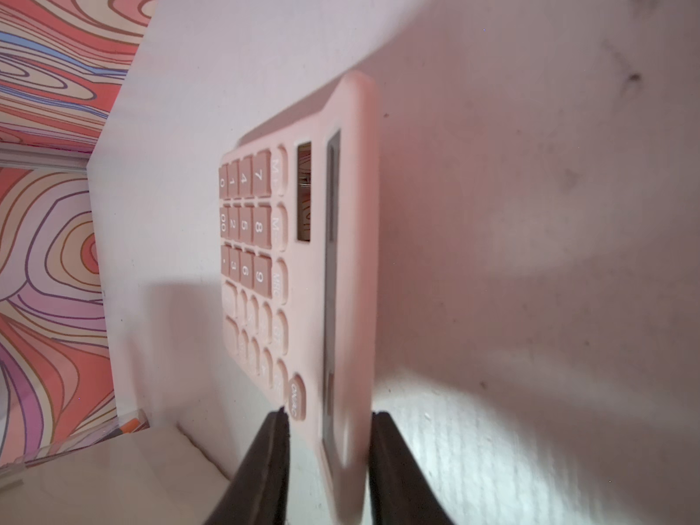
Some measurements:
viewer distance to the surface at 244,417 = 215 mm
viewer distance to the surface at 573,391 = 84 mm
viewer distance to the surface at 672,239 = 70 mm
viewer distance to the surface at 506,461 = 97 mm
